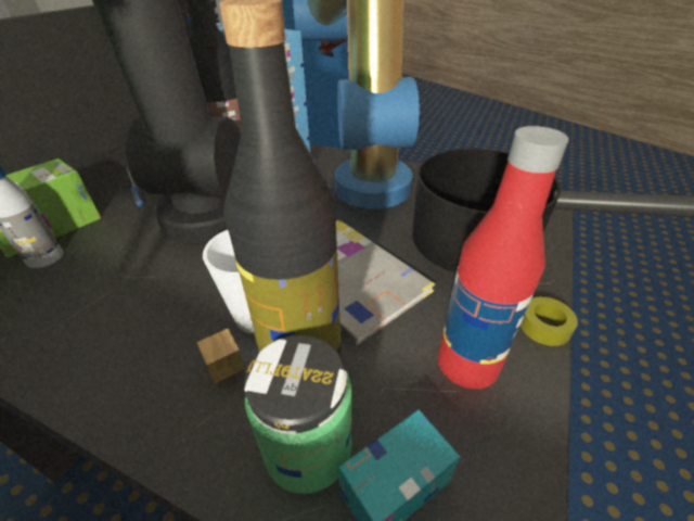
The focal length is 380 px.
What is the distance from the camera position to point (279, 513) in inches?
11.11

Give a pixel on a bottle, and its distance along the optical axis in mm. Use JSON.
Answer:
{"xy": [277, 190], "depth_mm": 225}

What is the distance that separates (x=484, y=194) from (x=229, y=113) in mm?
393

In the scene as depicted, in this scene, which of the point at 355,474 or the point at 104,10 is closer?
the point at 355,474

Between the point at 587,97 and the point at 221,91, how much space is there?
260.4 centimetres

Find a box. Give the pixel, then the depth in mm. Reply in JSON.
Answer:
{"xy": [397, 471], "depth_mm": 260}

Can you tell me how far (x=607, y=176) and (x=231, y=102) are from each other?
2.039 m

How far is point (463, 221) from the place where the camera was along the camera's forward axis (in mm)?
431

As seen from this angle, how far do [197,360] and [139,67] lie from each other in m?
0.311

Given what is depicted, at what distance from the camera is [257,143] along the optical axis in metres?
0.217

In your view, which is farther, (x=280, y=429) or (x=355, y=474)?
(x=355, y=474)

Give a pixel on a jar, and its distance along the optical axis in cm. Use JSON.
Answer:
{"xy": [300, 411], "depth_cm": 22.9}

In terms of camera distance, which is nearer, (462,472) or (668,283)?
(462,472)

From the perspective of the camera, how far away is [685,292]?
4.272 ft

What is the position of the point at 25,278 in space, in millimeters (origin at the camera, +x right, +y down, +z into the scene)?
(-407, 23, 484)

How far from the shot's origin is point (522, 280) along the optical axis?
0.883 ft

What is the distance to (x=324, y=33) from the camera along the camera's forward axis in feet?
2.368

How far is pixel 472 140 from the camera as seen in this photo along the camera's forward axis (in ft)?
7.509

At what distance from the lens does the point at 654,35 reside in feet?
6.605

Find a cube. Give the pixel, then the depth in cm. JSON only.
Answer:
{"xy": [221, 355], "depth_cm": 35.4}

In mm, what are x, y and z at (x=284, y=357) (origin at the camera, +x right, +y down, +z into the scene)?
(-42, 66, 258)
